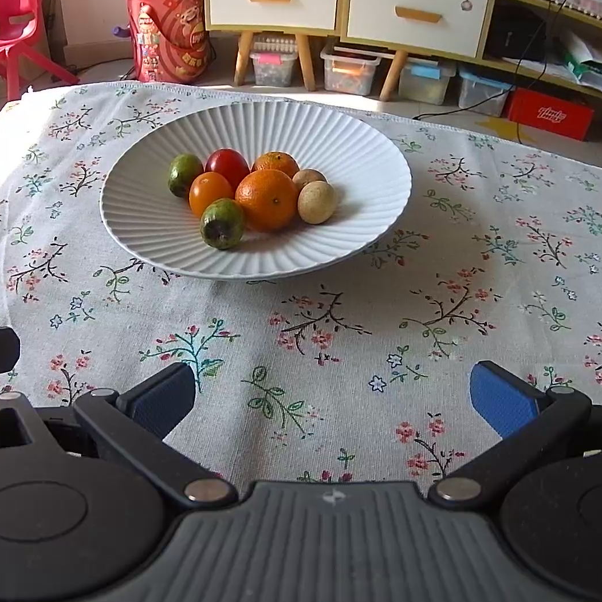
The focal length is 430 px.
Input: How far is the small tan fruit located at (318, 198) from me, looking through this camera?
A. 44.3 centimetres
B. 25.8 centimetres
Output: B.
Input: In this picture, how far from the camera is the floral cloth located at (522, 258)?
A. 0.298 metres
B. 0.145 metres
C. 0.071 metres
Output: A.
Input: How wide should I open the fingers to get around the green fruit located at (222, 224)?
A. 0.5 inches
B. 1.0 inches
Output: B.
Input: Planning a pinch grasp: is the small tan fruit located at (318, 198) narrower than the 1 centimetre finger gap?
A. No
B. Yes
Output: A.
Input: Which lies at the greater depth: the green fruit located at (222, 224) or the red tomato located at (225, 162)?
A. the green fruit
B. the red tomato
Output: B.
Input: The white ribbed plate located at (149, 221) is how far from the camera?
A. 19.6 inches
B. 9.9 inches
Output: B.
